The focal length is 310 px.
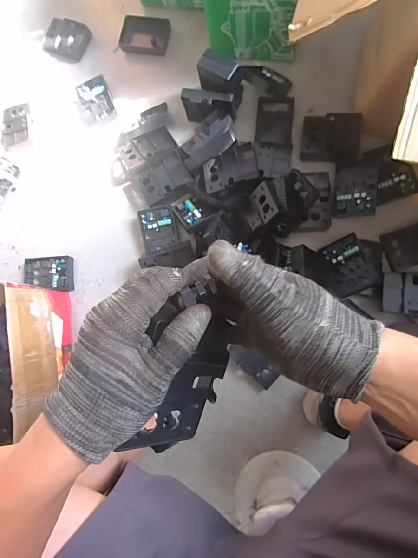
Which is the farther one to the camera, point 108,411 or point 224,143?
point 224,143

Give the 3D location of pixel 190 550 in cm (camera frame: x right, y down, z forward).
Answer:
(-2.2, 32.4, 37.0)

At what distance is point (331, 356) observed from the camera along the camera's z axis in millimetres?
197

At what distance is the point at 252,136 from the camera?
0.74 meters

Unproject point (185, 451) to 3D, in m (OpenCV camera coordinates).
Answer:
(-0.056, 0.401, 0.721)

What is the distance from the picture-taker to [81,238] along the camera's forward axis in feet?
2.63

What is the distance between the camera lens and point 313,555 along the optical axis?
32.8 cm

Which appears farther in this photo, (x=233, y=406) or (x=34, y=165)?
(x=34, y=165)

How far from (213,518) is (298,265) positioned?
45.0 cm

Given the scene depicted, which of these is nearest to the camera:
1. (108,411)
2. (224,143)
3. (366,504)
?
(108,411)

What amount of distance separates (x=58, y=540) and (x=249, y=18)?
92.6 cm

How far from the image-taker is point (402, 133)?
15.37 inches

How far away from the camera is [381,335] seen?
0.663 ft

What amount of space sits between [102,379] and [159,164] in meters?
0.63

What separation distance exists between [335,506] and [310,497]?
0.04 m

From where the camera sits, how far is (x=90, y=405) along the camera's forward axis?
19.6 centimetres

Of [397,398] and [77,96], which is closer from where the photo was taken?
[397,398]

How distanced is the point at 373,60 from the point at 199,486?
3.184ft

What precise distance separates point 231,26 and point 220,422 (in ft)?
2.92

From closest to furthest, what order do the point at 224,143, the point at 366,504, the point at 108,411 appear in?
1. the point at 108,411
2. the point at 366,504
3. the point at 224,143

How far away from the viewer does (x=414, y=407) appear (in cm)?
20.1

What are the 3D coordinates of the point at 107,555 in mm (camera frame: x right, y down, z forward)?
(-103, 279, 312)

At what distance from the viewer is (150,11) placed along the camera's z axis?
2.681 ft
